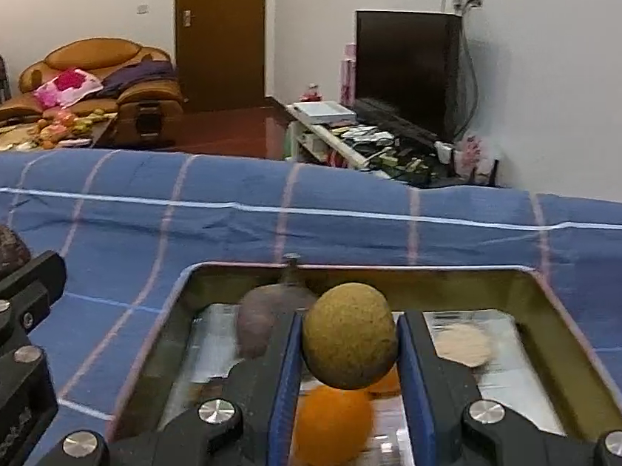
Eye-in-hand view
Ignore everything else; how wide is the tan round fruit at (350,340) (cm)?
Around 2.3 cm, I'd say.
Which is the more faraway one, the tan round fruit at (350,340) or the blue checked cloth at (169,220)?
It would be the blue checked cloth.
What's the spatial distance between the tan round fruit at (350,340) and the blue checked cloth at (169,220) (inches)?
About 9.8 in.
